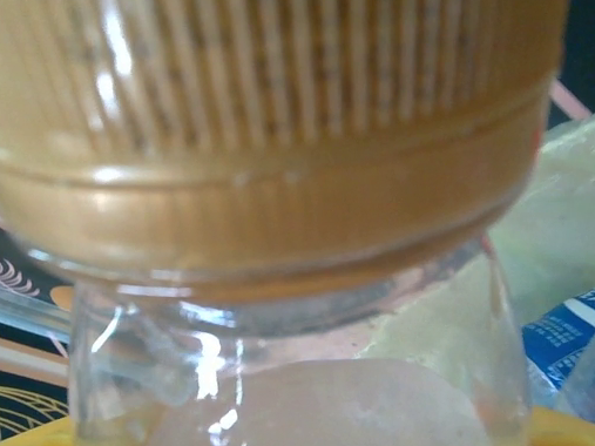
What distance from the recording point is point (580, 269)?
0.590ft

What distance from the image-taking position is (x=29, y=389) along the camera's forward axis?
0.709 metres

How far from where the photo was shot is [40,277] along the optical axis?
64.6 centimetres

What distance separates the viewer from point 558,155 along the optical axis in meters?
0.143

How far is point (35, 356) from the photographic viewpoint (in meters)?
0.730

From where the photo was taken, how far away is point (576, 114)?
0.951 ft

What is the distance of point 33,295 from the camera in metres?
0.709

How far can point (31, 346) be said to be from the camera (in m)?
0.730

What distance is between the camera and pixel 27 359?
0.721m
